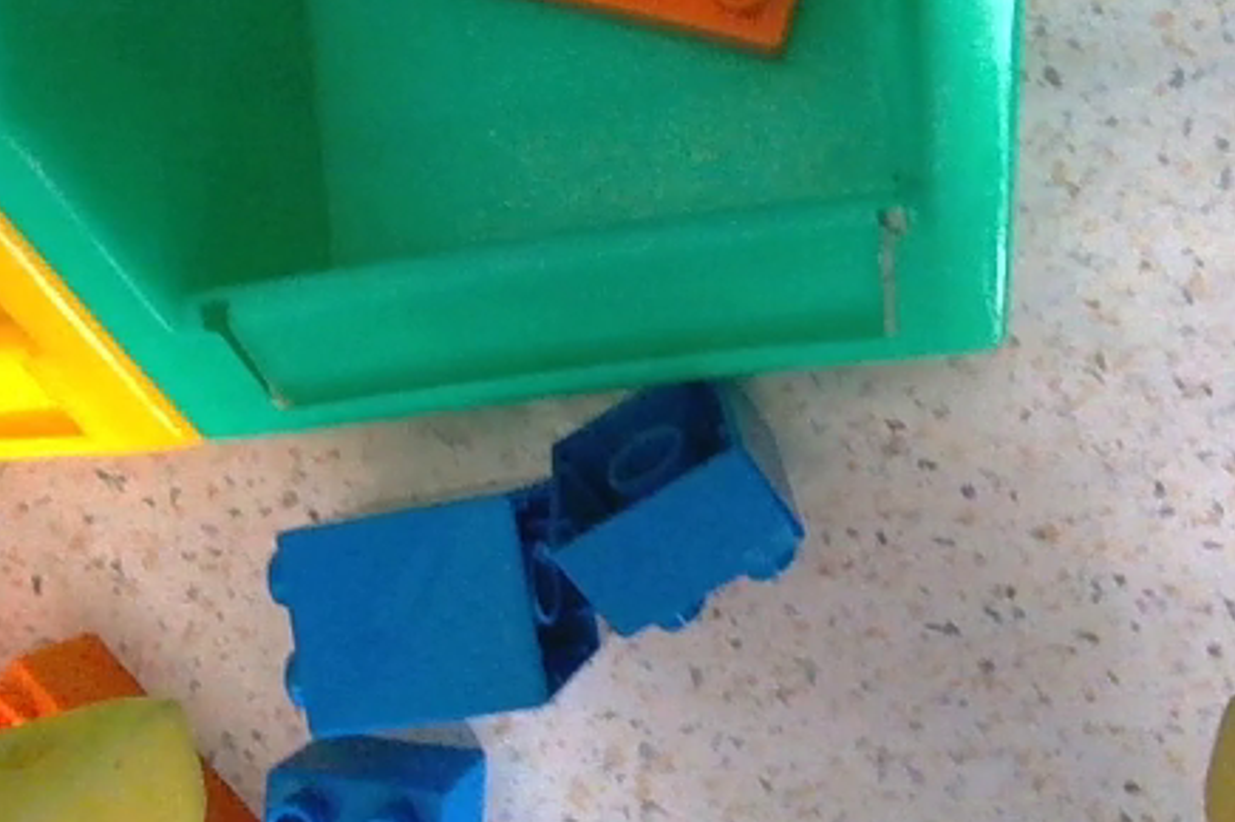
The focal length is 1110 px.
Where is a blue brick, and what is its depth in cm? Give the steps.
Location: (431, 613)
Opposite edges: (415, 508), (453, 717)
Span in the image = √((453 − 415)² + (717 − 508)²) = 212 px
True span ≈ 3.1 cm
Distance = focal length × true span / span in the image = 1110 × 3.1 / 212 = 16.2 cm
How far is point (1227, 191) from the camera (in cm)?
17.3
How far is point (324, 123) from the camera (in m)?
0.20
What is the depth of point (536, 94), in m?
0.19
